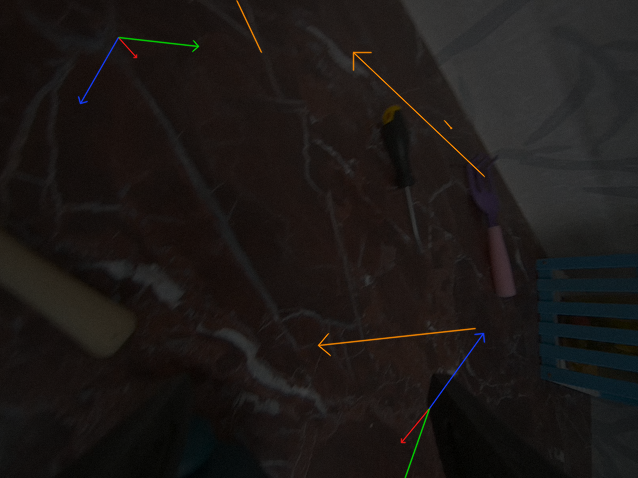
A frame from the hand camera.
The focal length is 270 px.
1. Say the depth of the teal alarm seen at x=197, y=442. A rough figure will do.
Estimated at 148 millimeters.
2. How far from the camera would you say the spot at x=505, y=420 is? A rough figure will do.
Depth: 398 millimeters.
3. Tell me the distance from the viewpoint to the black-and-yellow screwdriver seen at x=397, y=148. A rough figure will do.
305 millimeters, roughly.
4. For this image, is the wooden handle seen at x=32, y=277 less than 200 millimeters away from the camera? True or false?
true
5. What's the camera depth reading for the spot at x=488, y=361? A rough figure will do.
393 millimeters.
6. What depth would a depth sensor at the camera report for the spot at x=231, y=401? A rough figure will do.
About 180 millimeters from the camera.
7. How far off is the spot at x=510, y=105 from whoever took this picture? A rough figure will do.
463 millimeters.
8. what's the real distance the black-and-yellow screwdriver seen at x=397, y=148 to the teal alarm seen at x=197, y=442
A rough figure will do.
Somewhere around 300 millimeters.
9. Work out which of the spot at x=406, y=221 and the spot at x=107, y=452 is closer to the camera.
The closer one is the spot at x=107, y=452.
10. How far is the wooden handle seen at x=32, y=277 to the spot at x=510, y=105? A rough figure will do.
612 millimeters
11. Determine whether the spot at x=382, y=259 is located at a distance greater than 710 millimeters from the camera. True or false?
false
